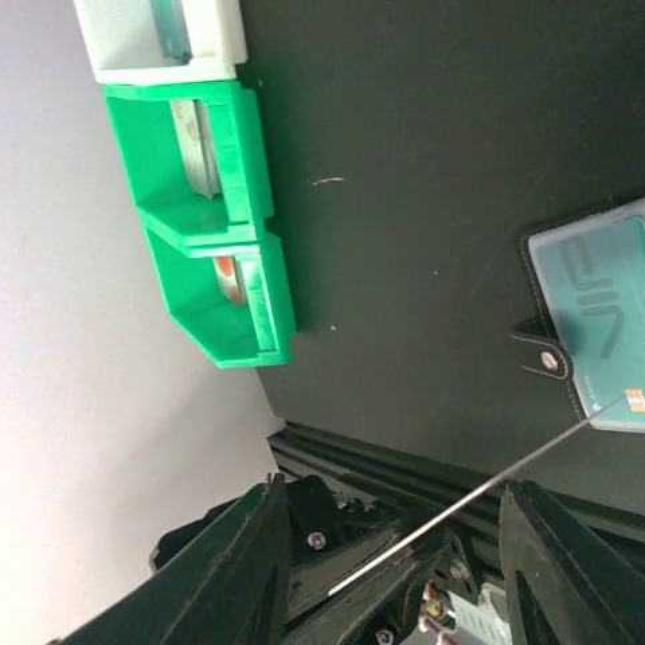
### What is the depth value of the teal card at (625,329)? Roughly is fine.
It's roughly 8 in from the lens.

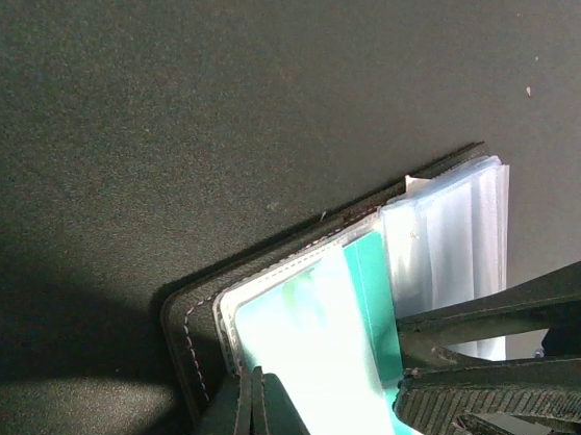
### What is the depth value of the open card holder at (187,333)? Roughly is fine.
It's roughly 3 in from the lens.

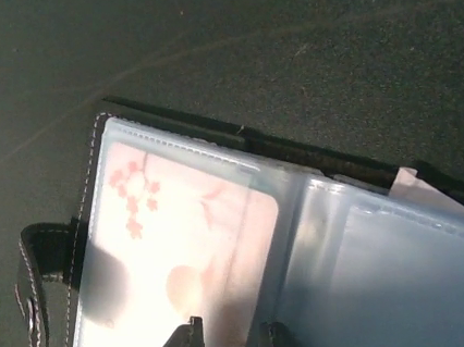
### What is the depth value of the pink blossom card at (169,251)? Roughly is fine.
It's roughly 4 in from the lens.

